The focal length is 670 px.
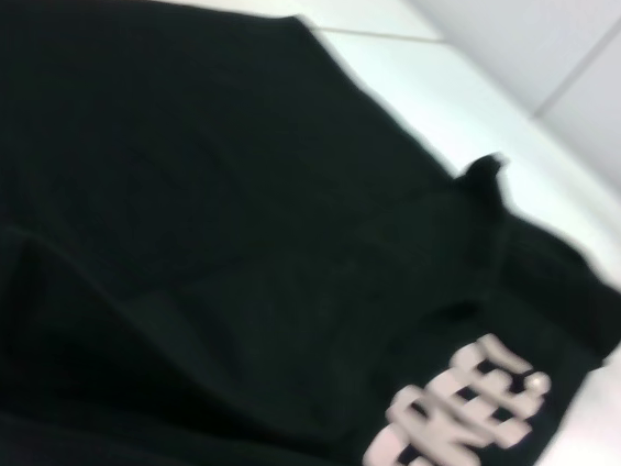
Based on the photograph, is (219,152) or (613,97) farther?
(613,97)

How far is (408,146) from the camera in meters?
0.590

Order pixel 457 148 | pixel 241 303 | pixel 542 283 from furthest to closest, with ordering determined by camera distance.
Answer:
pixel 457 148, pixel 542 283, pixel 241 303

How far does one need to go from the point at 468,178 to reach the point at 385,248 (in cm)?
16.9

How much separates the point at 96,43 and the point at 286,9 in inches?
12.17

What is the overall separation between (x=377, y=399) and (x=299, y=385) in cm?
4.9

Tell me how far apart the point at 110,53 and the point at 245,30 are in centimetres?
17.3

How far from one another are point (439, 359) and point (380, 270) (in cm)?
6.7

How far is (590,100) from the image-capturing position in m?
0.881

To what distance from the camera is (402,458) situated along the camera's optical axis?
1.061ft

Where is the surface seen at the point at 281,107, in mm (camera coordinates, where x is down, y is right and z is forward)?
(-98, -22, 521)

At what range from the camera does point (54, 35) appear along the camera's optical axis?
16.72 inches

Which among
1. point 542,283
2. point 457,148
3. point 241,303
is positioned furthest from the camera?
point 457,148

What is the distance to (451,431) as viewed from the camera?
35.2 cm

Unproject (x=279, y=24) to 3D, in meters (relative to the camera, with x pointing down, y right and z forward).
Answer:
(-0.198, -0.029, 0.638)

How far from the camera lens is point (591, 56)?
868 millimetres

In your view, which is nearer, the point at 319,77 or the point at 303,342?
the point at 303,342

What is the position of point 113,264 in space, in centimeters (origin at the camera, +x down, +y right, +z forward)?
(1.5, -9.3, 31.8)

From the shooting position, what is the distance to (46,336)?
0.255 meters

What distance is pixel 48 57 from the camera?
1.331 ft

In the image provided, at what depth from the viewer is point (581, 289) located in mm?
496

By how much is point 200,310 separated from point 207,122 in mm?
168

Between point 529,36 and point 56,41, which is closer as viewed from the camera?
point 56,41
